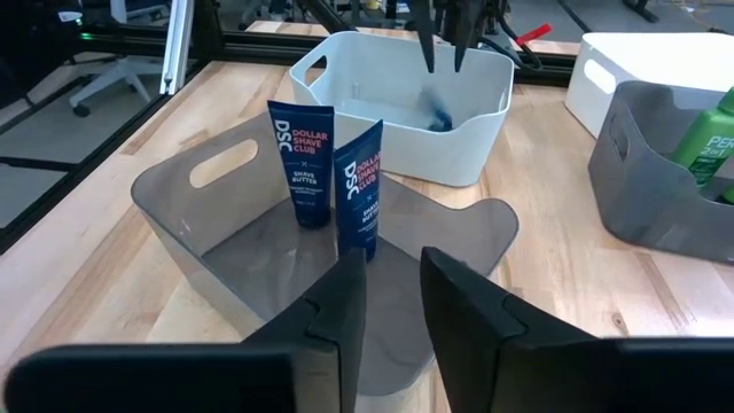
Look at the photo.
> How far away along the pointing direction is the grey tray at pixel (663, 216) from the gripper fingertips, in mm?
156
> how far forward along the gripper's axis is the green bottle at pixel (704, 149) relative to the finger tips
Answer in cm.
20.3
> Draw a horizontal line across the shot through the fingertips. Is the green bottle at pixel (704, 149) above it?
yes
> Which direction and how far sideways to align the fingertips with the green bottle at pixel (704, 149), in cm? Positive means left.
-26.7
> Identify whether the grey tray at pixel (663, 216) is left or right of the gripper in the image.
right
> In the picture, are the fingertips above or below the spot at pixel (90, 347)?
above
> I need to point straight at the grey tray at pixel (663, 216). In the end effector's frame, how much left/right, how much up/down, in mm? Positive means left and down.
(-210, 49)
